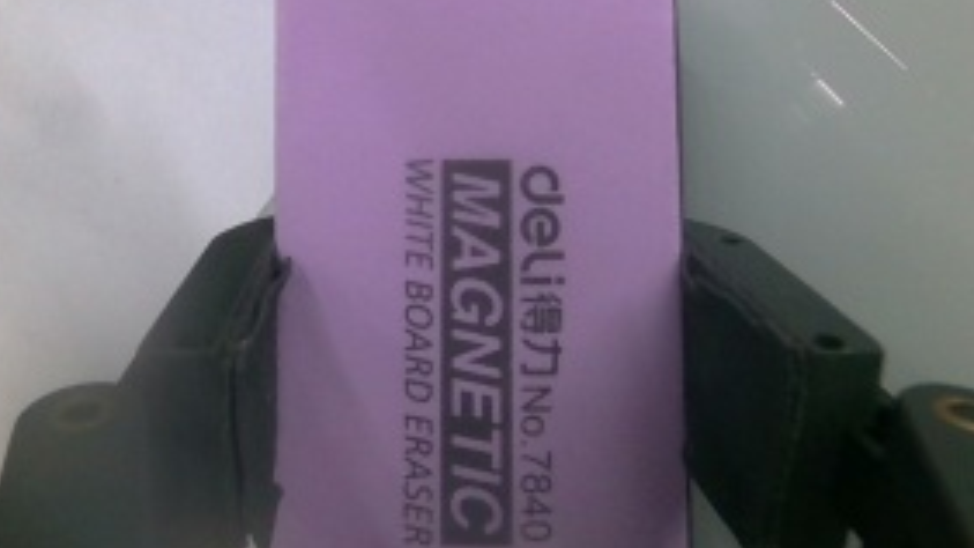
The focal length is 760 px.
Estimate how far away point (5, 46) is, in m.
0.334
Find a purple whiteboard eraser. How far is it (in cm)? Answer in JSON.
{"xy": [483, 473], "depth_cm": 8.7}
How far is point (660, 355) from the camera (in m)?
0.086
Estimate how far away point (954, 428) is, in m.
0.063
